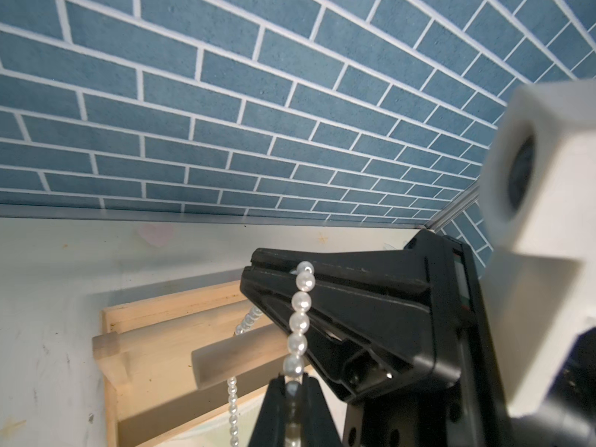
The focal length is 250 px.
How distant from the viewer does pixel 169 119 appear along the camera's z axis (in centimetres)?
32.2

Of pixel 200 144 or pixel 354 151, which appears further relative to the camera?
pixel 354 151

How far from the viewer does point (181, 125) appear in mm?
333

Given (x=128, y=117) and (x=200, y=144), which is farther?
(x=200, y=144)

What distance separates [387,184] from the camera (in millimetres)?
609

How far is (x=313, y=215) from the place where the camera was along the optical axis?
24.10 inches

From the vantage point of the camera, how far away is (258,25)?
0.282 m

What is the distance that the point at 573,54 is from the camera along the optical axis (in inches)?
18.84

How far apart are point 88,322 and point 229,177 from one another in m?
0.271

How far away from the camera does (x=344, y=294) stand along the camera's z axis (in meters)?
0.106

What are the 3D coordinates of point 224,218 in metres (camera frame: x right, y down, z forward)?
(-0.147, -0.007, 0.495)

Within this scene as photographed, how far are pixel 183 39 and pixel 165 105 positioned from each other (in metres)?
0.075

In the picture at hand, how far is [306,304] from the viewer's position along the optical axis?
9.9 cm

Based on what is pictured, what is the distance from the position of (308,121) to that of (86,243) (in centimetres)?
37.2

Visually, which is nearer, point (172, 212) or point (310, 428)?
point (310, 428)

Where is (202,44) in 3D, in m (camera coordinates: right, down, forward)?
(-0.102, -0.177, 0.276)

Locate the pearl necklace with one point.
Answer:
(298, 320)

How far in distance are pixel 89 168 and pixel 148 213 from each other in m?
0.110
